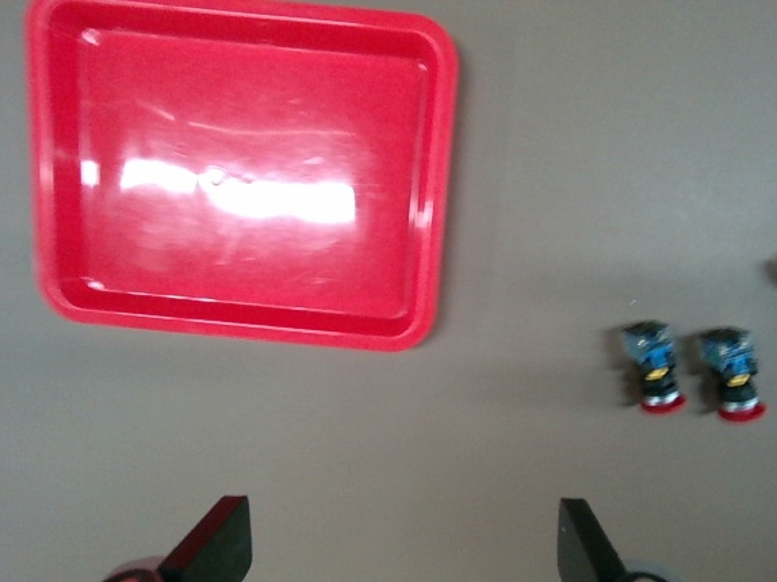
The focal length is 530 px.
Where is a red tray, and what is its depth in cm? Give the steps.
Location: (241, 156)
Endpoints: (34, 149), (445, 186)
Span in pixels = √((445 - 34)² + (186 - 149)²) = 413 px
Physical span ≈ 32.9 cm
Distance from the camera = focal length · physical span / span in pixels = 530 · 32.9 / 413 = 42.2 cm
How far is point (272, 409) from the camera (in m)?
0.483
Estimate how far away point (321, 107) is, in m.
0.435
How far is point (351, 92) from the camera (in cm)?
43.3
